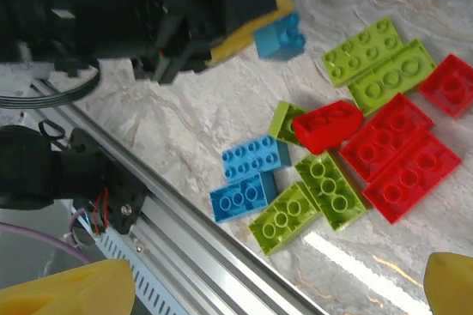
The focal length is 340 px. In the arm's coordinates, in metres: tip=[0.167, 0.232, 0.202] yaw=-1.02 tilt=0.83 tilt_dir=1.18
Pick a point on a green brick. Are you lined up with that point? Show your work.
Green brick: at (379, 40)
Where the gripper would land if it went straight down: (415, 231)
Offset right in the picture ≈ -0.009 m
Offset up in the picture ≈ 0.149 m
Picture right, in the arm's axes = (cos(yaw), sin(yaw)) = (cos(-1.02), sin(-1.02)) = (0.523, -0.852)
Picture up, in the arm's axes = (-sin(yaw), cos(yaw)) = (0.852, 0.523)
Move = offset right · picture right + offset up · picture up = -0.009 · (0.523, -0.852) + 0.149 · (0.852, 0.523) = (0.122, 0.086) m
Goal = tip + move = (0.167, 0.232) + (0.122, 0.086) = (0.289, 0.318) m
Length of the move = √(0.122² + 0.086²) = 0.149 m
Lined up (within 0.02 m)? 0.149 ≥ 0.02, so no
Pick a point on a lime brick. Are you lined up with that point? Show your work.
Lime brick: at (400, 71)
Where the gripper would land if it went straight down: (415, 231)
Offset right in the picture ≈ 0.003 m
Offset up in the picture ≈ 0.120 m
Picture right, in the arm's axes = (cos(yaw), sin(yaw)) = (cos(-1.02), sin(-1.02)) = (0.523, -0.852)
Picture up, in the arm's axes = (-sin(yaw), cos(yaw)) = (0.852, 0.523)
Move = offset right · picture right + offset up · picture up = 0.003 · (0.523, -0.852) + 0.120 · (0.852, 0.523) = (0.104, 0.060) m
Goal = tip + move = (0.167, 0.232) + (0.104, 0.060) = (0.271, 0.292) m
Length of the move = √(0.104² + 0.060²) = 0.120 m
Lined up (within 0.02 m)? 0.120 ≥ 0.02, so no
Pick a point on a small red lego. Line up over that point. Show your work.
Small red lego: at (322, 129)
Where the gripper would land if it went straight down: (415, 231)
Offset right in the picture ≈ -0.050 m
Offset up in the picture ≈ 0.077 m
Picture right, in the arm's axes = (cos(yaw), sin(yaw)) = (cos(-1.02), sin(-1.02)) = (0.523, -0.852)
Picture up, in the arm's axes = (-sin(yaw), cos(yaw)) = (0.852, 0.523)
Move = offset right · picture right + offset up · picture up = -0.050 · (0.523, -0.852) + 0.077 · (0.852, 0.523) = (0.039, 0.083) m
Goal = tip + move = (0.167, 0.232) + (0.039, 0.083) = (0.206, 0.315) m
Length of the move = √(0.039² + 0.083²) = 0.092 m
Already lined up (within 0.02 m)? 0.092 ≥ 0.02, so no
